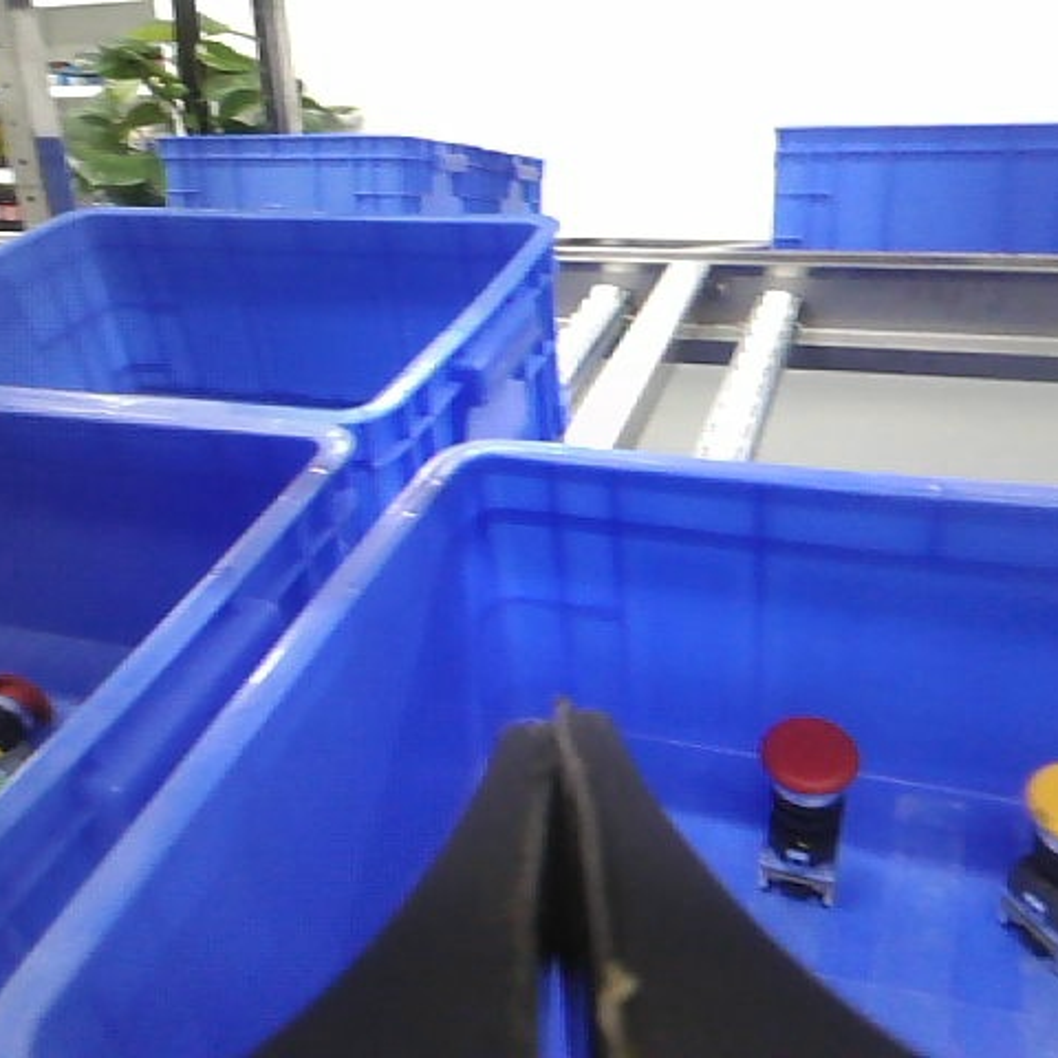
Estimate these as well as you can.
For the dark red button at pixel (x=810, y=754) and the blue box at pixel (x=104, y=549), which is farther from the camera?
The blue box
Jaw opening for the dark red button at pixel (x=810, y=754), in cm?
3.8 centimetres
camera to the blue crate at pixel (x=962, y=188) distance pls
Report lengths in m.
1.359 metres
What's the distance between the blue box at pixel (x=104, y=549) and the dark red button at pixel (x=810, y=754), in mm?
394 millimetres
